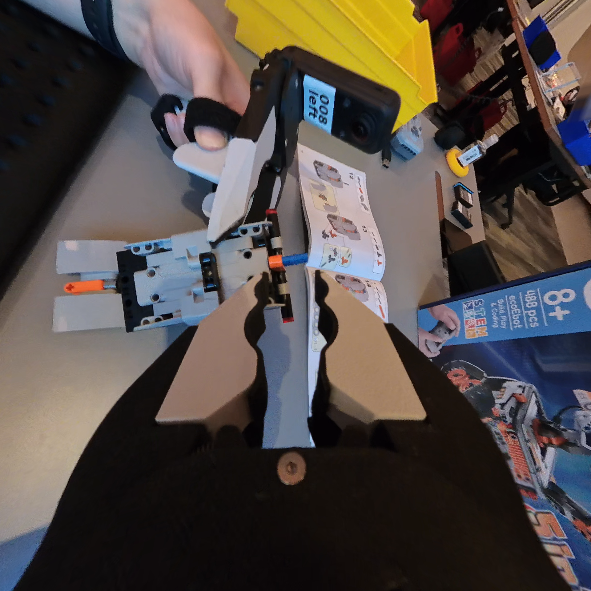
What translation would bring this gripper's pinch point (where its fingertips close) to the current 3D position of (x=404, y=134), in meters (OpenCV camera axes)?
(0.191, -0.267, 0.277)

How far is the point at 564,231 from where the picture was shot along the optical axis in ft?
12.772

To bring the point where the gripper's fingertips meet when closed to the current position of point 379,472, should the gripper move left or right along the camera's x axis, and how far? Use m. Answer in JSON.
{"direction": "right", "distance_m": 0.018}

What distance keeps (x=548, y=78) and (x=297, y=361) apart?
279.6cm

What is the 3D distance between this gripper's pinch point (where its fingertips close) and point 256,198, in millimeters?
95

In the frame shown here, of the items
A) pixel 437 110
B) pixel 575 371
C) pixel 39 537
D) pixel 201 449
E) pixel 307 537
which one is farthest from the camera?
pixel 437 110

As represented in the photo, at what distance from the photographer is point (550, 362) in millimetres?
227

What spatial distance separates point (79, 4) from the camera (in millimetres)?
182

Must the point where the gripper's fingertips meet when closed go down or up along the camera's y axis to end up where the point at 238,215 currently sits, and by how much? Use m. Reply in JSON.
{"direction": "up", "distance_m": 0.035}

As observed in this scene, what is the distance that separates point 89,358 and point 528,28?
10.371ft

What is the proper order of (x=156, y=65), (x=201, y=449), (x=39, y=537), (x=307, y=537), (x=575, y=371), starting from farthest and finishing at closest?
(x=575, y=371) > (x=156, y=65) > (x=39, y=537) > (x=201, y=449) > (x=307, y=537)

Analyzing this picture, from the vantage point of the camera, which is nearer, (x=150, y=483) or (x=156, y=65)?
(x=150, y=483)

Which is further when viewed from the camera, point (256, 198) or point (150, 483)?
point (256, 198)

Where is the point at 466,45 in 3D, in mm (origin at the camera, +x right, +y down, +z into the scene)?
(1751, -2553, 2534)

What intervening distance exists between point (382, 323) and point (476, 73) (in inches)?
198.81

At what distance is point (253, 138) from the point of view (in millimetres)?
148

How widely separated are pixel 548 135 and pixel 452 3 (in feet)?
7.748

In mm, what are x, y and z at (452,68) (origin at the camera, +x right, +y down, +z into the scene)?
(1708, -2477, 2706)

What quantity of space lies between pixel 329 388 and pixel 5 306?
0.218 metres

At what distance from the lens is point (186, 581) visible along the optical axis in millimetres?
38

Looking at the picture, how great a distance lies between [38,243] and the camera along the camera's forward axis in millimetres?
177

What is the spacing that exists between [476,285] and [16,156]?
23.04 inches

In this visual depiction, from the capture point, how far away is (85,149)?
0.201 metres

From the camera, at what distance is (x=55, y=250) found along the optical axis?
18.1 cm

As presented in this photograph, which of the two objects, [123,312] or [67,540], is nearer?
[67,540]

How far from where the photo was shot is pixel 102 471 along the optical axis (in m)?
0.053

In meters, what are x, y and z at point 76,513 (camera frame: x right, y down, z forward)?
(-0.042, 0.042, 0.047)
